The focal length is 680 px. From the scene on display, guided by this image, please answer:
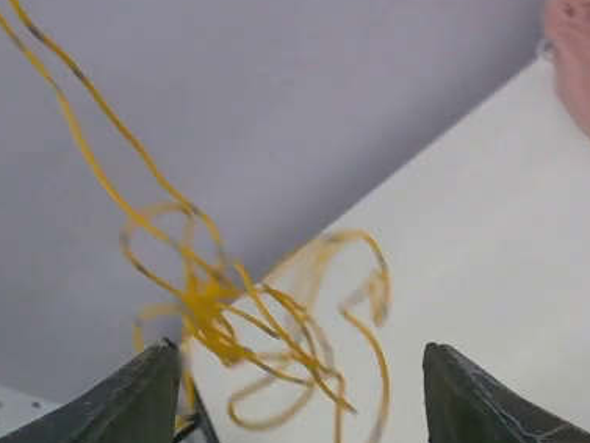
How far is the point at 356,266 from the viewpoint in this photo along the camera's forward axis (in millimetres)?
707

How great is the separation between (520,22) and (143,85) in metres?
0.463

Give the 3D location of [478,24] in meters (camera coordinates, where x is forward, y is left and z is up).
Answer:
(0.824, -0.219, 0.234)

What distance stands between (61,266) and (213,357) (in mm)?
195

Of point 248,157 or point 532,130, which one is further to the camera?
point 248,157

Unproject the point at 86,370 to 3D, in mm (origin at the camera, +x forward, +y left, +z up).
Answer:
(795, 247, -177)

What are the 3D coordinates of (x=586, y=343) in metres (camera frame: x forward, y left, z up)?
(0.484, -0.213, -0.089)

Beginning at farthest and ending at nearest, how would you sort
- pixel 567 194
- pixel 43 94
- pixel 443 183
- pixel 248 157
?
pixel 248 157 → pixel 443 183 → pixel 43 94 → pixel 567 194

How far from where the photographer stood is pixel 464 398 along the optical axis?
0.106 m

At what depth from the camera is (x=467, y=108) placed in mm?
857

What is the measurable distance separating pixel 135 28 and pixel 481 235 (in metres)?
0.395

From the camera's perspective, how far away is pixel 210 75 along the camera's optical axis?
2.401 feet

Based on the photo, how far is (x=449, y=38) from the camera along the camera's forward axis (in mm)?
817

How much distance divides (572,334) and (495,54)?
454mm

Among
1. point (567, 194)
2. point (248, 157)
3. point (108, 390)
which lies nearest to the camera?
point (108, 390)

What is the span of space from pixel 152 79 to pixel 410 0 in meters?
0.304

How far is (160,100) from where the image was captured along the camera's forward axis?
722 millimetres

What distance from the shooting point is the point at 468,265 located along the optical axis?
0.614 metres

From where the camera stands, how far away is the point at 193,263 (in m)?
0.797

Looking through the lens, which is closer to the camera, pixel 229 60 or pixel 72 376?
pixel 229 60

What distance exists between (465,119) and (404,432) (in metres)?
0.422

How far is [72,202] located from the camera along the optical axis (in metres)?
0.724

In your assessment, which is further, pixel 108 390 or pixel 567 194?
pixel 567 194
